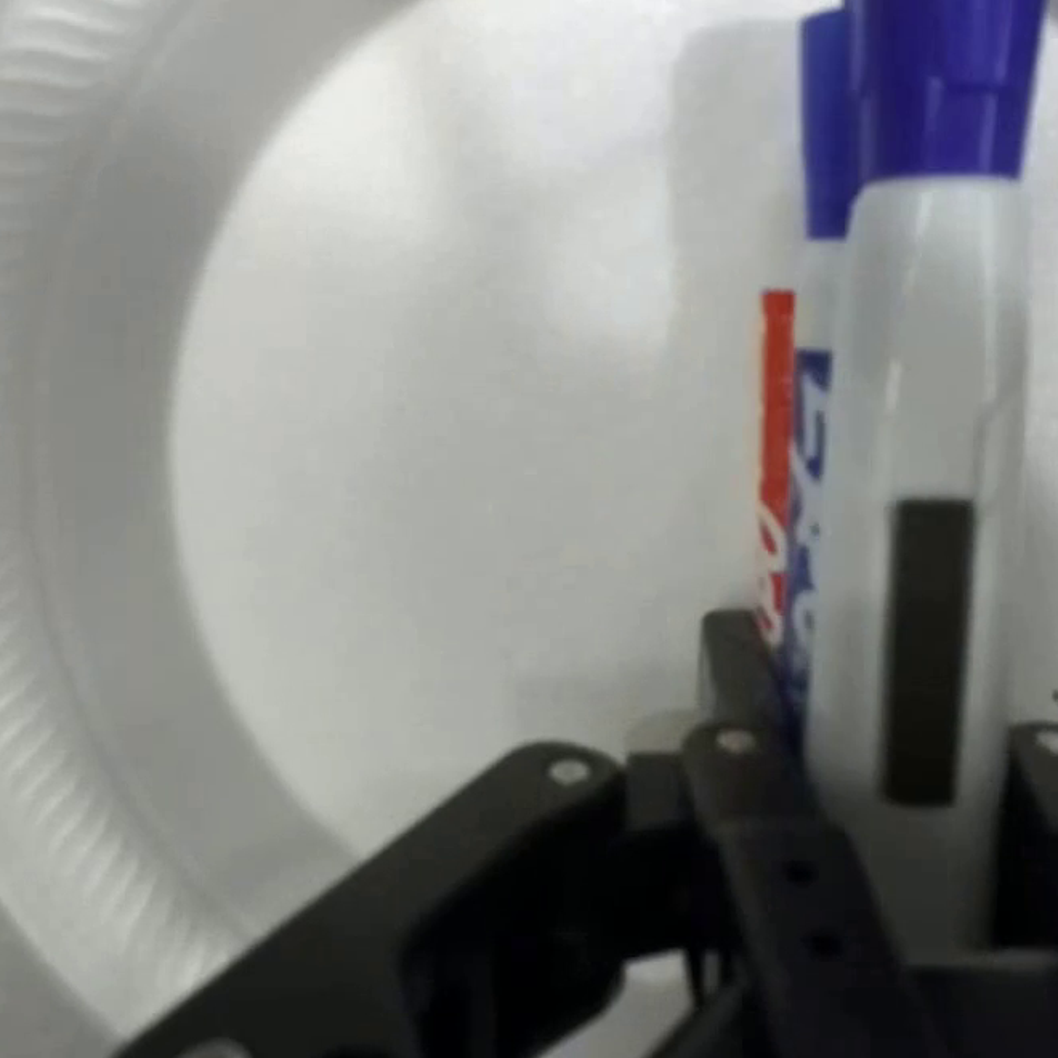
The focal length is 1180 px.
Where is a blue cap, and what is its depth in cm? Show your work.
Location: (948, 12)
Edges: (856, 72), (1034, 72)
Span in the image = 1034 − 856 = 178 px
True span ≈ 1.6 cm
Distance = focal length × true span ÷ span in the image = 1180 × 1.6 ÷ 178 = 10.6 cm
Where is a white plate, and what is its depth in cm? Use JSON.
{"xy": [321, 239], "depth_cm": 16.0}
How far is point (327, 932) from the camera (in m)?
0.097
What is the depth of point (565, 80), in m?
0.156
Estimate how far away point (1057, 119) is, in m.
0.153
